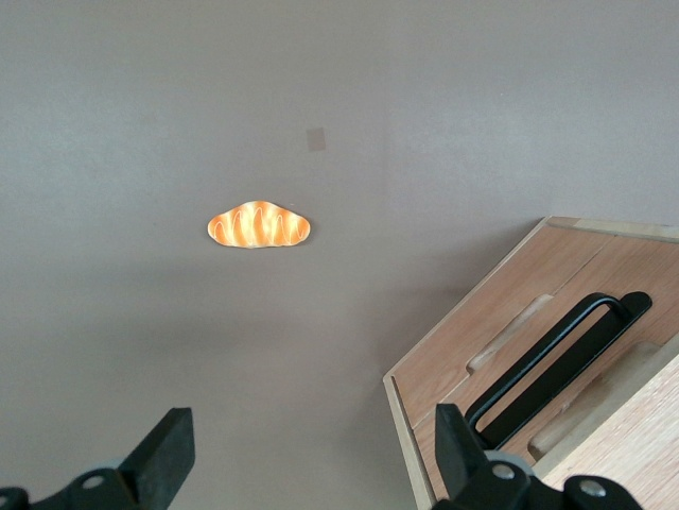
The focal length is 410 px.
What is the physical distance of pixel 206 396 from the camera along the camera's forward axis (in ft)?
1.977

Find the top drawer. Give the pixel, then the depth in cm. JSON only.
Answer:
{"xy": [599, 367], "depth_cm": 31.4}

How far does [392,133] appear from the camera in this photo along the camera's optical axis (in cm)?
54.7

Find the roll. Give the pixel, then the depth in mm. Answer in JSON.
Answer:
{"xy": [258, 226], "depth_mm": 534}

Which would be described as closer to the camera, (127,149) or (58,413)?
(127,149)

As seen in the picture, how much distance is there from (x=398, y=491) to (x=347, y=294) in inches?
12.84

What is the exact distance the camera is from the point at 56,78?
52.6 centimetres

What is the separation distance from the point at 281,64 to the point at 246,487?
614 millimetres

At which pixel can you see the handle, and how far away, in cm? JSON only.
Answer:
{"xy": [557, 362], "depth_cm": 34.1}

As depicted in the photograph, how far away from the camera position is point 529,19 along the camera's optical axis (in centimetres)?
53.2

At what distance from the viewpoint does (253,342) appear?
0.590m

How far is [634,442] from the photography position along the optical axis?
278mm

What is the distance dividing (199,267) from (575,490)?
540 mm

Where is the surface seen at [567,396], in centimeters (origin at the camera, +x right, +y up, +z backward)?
(17.5, -10.6, -31.8)

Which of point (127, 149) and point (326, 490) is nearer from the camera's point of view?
point (127, 149)

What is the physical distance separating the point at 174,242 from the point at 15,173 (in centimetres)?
22.4

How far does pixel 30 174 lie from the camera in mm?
545

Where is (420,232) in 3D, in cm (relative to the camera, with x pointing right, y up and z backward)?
(10.8, 4.0, -56.9)

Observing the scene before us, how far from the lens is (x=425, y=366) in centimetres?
52.0

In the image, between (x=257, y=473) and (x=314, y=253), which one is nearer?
(x=314, y=253)
